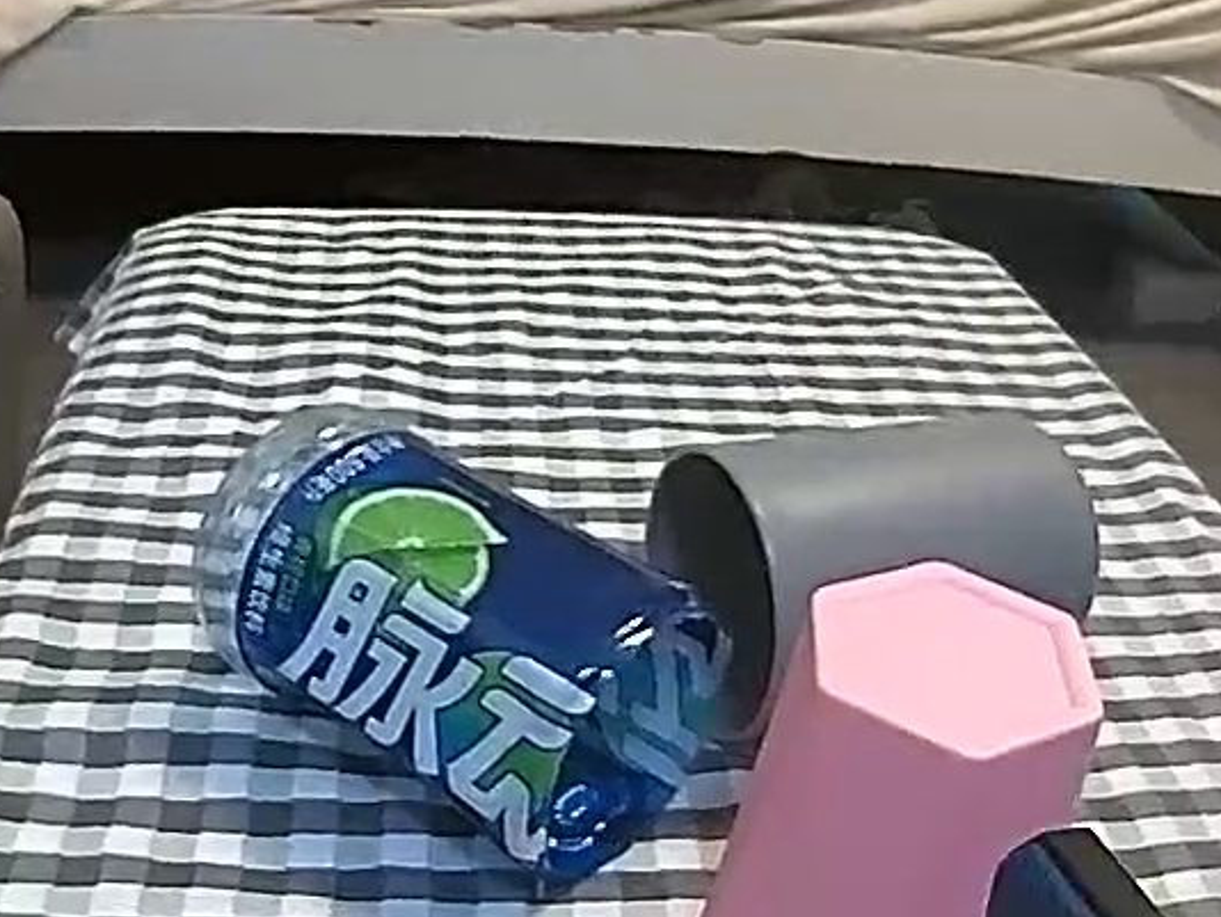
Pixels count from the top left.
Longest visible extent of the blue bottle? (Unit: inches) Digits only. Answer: 4.8
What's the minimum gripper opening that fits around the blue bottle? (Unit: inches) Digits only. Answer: 2.3
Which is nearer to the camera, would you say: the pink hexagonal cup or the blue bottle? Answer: pink hexagonal cup
